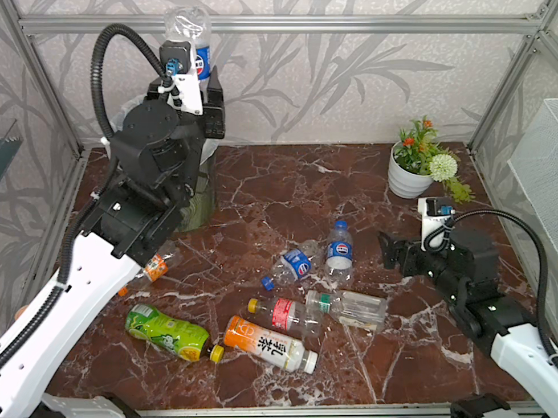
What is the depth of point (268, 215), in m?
1.07
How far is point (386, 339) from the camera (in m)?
0.88
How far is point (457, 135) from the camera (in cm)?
125.7
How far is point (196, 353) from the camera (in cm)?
80.6
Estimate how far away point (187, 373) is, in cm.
83.2
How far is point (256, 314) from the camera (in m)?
0.90
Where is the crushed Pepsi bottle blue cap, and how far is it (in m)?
(296, 263), 0.940 m
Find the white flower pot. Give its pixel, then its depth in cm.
(406, 183), 105.3 cm
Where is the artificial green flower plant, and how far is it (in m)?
(419, 148), 1.009 m
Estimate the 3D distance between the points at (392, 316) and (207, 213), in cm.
48.6
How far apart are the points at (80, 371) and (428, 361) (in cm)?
70.0
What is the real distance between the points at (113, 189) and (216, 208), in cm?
61.4
